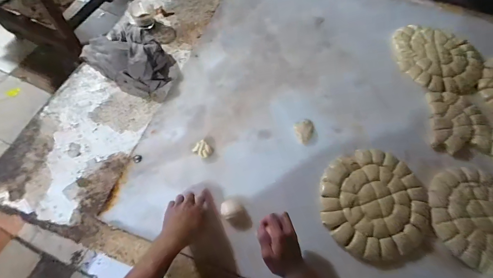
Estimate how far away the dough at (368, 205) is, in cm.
68.8
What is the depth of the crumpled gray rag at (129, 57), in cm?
81.4
